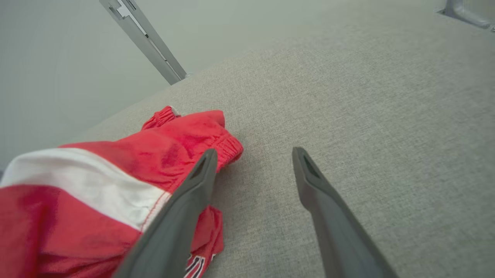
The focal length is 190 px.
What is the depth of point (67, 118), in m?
0.70
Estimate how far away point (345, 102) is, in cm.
17.7
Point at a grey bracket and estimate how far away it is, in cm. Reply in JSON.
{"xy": [131, 19], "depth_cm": 52.5}
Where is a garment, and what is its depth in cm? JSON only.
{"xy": [86, 190], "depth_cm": 10.1}
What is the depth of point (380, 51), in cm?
20.5
